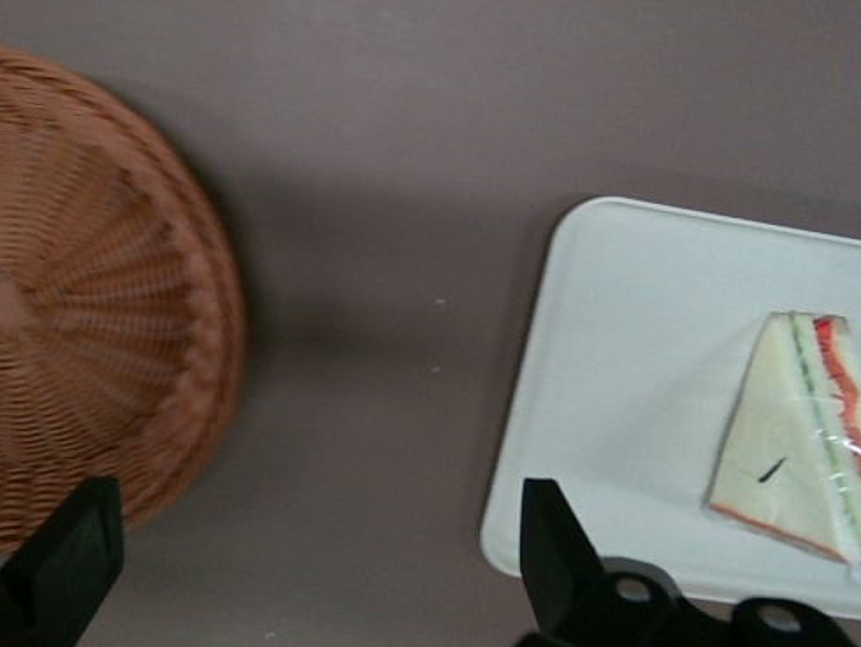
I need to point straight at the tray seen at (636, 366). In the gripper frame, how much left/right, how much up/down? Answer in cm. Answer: It's 18.1 centimetres to the right and 5.6 centimetres down.
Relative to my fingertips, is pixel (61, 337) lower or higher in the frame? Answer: Pixel (61, 337) is higher in the frame.
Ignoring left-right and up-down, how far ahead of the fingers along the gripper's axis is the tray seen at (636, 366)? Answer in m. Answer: 0.268 metres or so.
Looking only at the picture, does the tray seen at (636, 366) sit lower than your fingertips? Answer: No.
